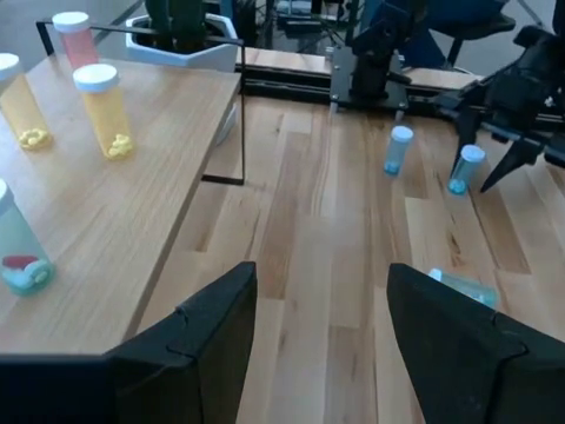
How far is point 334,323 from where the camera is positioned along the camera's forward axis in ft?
1.174

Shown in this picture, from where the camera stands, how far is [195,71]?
38.1cm

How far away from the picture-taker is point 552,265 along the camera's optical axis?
41.6cm

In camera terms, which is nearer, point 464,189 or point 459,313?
point 459,313

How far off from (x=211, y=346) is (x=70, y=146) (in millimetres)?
280

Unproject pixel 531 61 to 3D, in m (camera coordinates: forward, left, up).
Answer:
(0.423, -0.284, 0.171)

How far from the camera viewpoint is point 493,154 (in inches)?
22.00

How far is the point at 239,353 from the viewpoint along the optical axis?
8.3 centimetres

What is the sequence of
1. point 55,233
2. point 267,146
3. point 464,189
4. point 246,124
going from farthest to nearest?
1. point 246,124
2. point 267,146
3. point 464,189
4. point 55,233

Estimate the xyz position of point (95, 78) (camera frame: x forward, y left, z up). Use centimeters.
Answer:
(24.2, 11.7, 8.4)

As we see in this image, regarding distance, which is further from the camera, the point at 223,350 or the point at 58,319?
the point at 58,319

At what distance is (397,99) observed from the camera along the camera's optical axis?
0.609 m

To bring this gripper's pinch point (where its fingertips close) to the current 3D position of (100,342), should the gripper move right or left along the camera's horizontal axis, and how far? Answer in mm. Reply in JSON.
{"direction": "left", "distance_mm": 102}

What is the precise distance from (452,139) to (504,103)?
0.145 m

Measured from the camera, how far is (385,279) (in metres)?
0.394

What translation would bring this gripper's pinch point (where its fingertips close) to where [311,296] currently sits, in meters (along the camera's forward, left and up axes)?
(0.267, -0.015, -0.063)

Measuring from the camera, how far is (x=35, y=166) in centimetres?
27.1

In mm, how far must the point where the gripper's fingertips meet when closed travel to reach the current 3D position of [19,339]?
164

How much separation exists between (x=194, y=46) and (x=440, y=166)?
0.361 m

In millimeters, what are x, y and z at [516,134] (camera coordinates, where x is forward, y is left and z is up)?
(444, -279, 92)

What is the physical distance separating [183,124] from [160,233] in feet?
0.389

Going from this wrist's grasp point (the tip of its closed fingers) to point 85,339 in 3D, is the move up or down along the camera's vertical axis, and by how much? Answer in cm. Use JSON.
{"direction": "down", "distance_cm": 4.2}

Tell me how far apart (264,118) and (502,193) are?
0.356 metres

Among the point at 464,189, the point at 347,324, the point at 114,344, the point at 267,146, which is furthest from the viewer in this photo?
the point at 267,146

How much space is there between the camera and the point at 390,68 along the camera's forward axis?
0.639 meters

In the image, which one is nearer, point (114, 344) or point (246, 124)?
point (114, 344)

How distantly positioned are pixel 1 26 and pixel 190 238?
10.610ft
